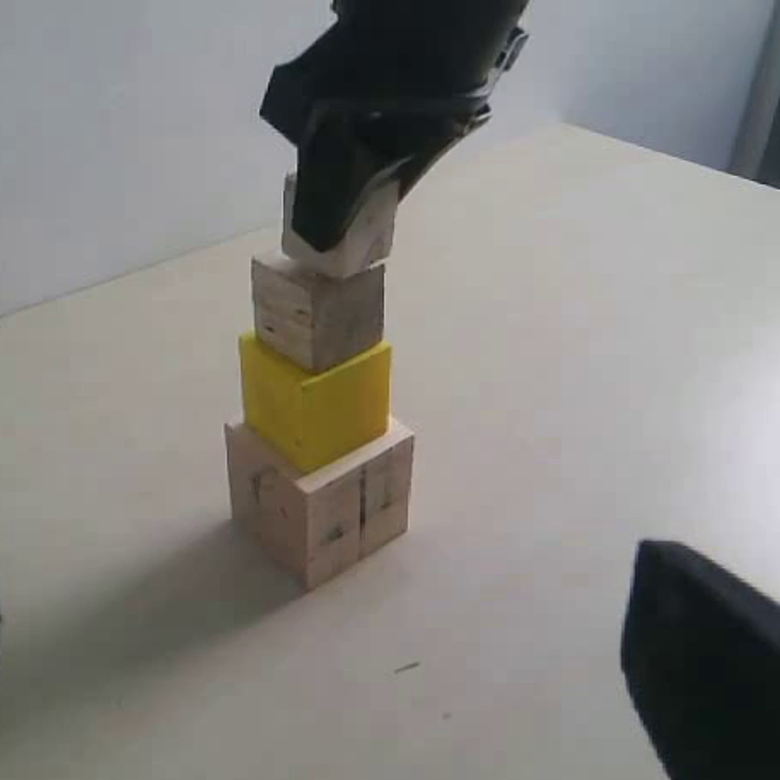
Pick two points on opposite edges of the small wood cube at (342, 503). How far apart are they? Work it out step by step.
Real size ~ 10.8 cm
Opposite edges: (232, 506), (408, 502)
Size in pixels = sqrt((408 - 232)**2 + (506 - 502)**2) = 176 px
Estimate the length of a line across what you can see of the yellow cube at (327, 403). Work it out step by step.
Real size ~ 8.0 cm
Opposite edges: (244, 401), (387, 406)
Size in pixels = sqrt((387 - 244)**2 + (406 - 401)**2) = 143 px
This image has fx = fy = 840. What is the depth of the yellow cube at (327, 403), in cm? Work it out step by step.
Distance from the camera = focal length * real size / size in pixels = 840 * 8.0 / 143 = 47.0 cm
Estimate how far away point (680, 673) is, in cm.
10.5
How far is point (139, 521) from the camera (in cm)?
53.4
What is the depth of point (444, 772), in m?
0.397
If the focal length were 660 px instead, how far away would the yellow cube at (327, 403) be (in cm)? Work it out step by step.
Distance from the camera = focal length * real size / size in pixels = 660 * 8.0 / 143 = 36.9 cm
